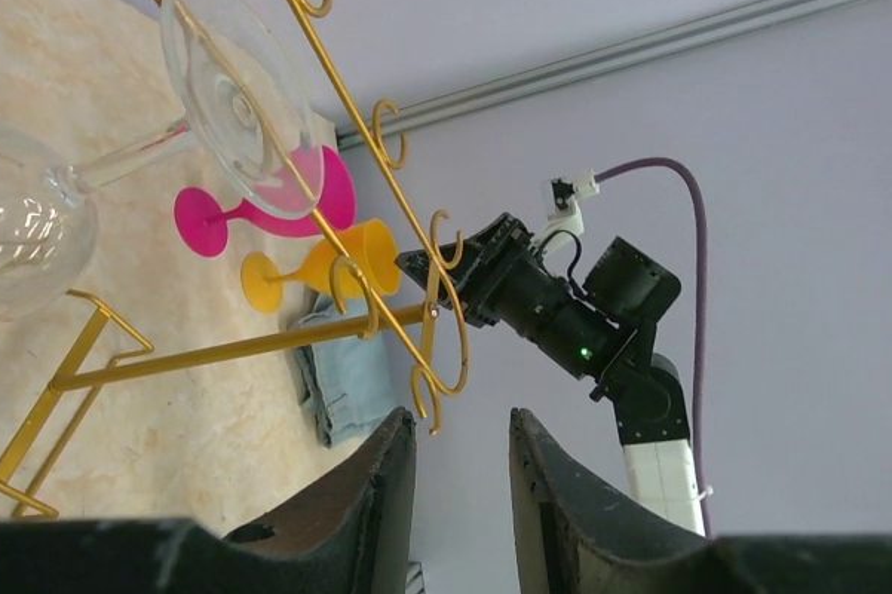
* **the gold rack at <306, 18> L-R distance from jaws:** Left 0.066 m.
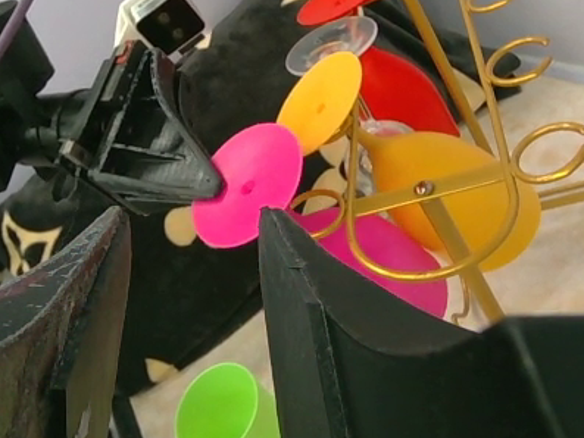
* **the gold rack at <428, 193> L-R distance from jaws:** Right 0.108 m.
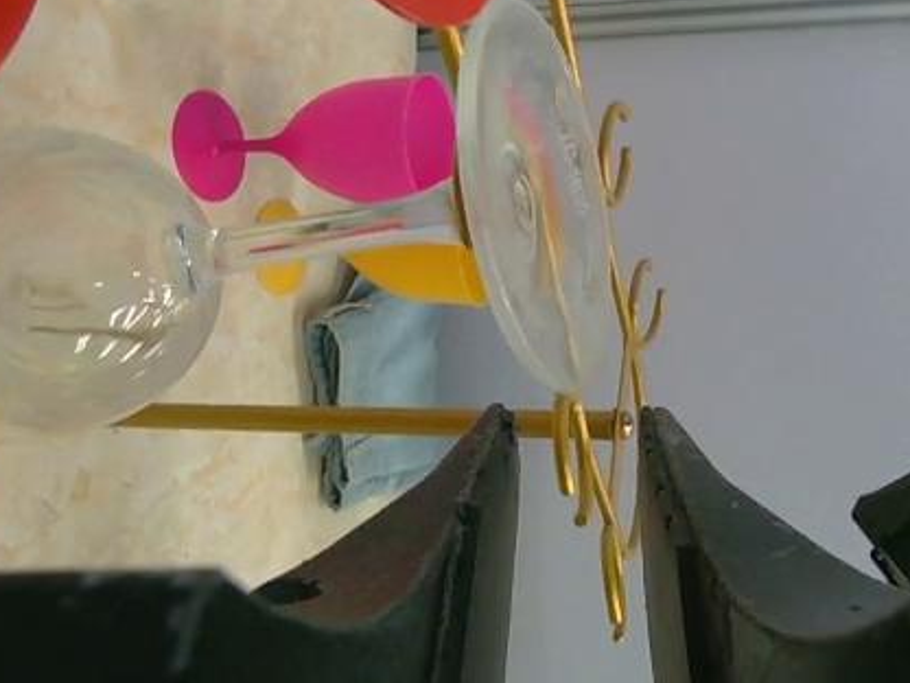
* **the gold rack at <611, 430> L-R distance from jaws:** Right 0.011 m.
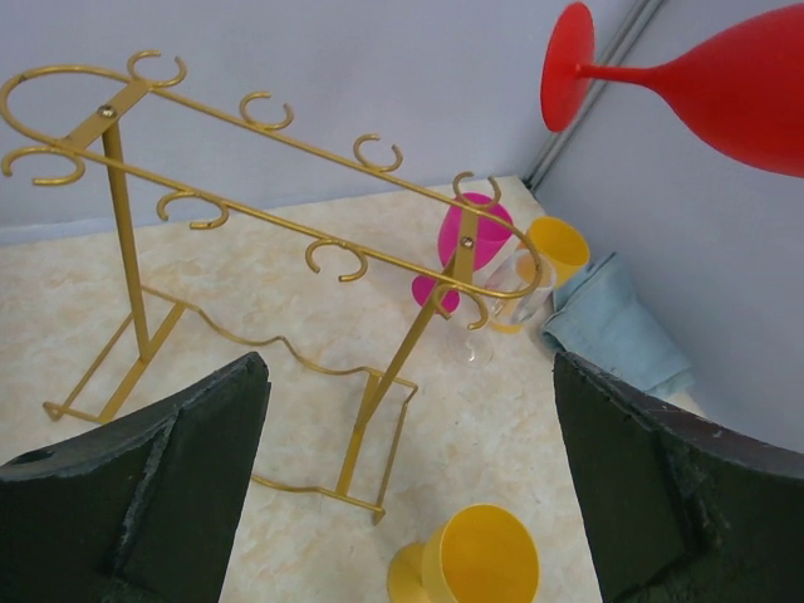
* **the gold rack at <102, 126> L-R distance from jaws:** Left 0.178 m.
